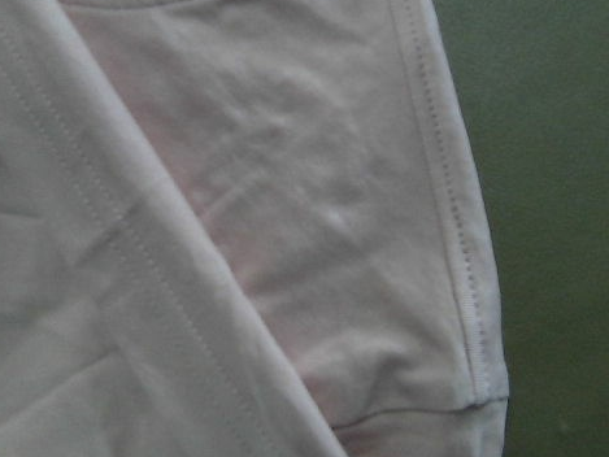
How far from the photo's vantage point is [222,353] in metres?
0.152

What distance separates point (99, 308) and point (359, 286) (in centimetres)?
6.7

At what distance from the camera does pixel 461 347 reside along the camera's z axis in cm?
14.8

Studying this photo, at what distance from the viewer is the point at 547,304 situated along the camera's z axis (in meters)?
0.146

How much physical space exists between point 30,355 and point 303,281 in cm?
7.4

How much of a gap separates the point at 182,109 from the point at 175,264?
0.040 meters

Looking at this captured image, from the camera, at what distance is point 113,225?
0.156 m

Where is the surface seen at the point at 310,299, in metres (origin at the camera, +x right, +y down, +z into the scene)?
(0.002, 0.018, 0.153)

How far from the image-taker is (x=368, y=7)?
0.495 ft

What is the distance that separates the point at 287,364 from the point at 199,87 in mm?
74

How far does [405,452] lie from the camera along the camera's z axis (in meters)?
0.150

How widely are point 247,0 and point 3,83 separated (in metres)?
0.068

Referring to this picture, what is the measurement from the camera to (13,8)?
15.8cm

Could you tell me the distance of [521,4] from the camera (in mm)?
147

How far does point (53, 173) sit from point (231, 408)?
7.6 centimetres

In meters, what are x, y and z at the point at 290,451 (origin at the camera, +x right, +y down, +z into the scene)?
(-0.003, 0.054, 0.149)

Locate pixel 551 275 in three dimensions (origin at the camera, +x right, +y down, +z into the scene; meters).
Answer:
(0.061, 0.012, 0.146)

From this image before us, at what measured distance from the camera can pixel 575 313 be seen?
0.145m
